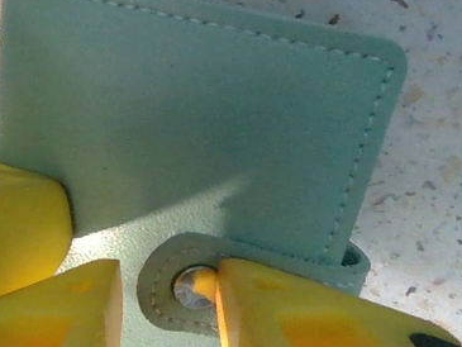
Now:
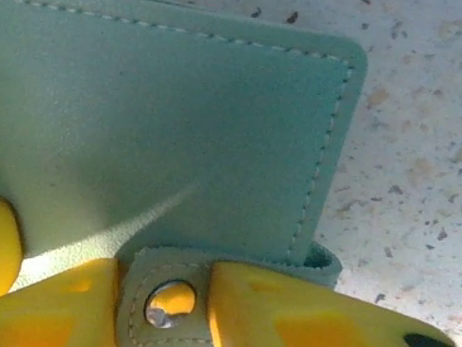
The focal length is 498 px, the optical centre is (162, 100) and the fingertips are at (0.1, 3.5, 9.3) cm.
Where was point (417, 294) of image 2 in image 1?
[447, 288]
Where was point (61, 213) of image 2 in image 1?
[110, 195]
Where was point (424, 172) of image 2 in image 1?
[457, 169]
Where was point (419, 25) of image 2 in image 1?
[454, 29]
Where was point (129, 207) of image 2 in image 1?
[174, 193]
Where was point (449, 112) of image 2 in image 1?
out of view
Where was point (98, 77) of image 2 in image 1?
[150, 69]
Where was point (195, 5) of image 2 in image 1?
[243, 6]
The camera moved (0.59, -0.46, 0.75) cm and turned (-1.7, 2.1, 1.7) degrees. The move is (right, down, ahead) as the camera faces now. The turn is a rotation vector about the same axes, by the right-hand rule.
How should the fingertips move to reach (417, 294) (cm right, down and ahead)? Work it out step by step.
In image 1: (447, 288)
Lens distortion: small
Corrected for the turn = (447, 288) rotated by (1.7, -2.1, -1.7) degrees = (426, 260)
Shift in y = 260 - 294 = -34 px
Pixels from centre = 260 - 100 = 160 px
Depth = (focal length · move down - pixels from centre · move ahead) / shift = (498 · (-0.46) - 160 · 0.75) / (-34) = (-229.08 - 120) / (-34) = -349.08 / (-34) = 10.3 cm
Right of the camera = (x - centre x) · depth / focal length = (417 - 162) · 10.3 / 498 = 5.3 cm
Down from the camera = (y - centre y) · depth / focal length = (294 - 100) · 10.3 / 498 = 4.0 cm
From the fingertips = (right, down, depth) - fingertips = (5.3, 4.0, 10.3) - (0.1, 3.5, 9.3) = (5.2, 0.5, 1.0) cm
If I closed now, would that point be between the fingertips? no
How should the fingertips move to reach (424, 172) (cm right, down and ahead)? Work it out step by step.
In image 1: (457, 169)
Lens distortion: small
Corrected for the turn = (457, 169) rotated by (1.7, -2.1, -1.7) degrees = (434, 144)
Shift in y = 144 - 172 = -28 px
Pixels from centre = 144 - 100 = 44 px
Depth = (focal length · move down - pixels from centre · move ahead) / shift = (498 · (-0.46) - 44 · 0.75) / (-28) = (-229.08 - 33) / (-28) = -262.08 / (-28) = 9.4 cm
Right of the camera = (x - centre x) · depth / focal length = (424 - 162) · 9.4 / 498 = 4.9 cm
Down from the camera = (y - centre y) · depth / focal length = (172 - 100) · 9.4 / 498 = 1.4 cm
From the fingertips = (right, down, depth) - fingertips = (4.9, 1.4, 9.4) - (0.1, 3.5, 9.3) = (4.8, -2.1, 0.1) cm
If I closed now, would that point be between the fingertips? maybe
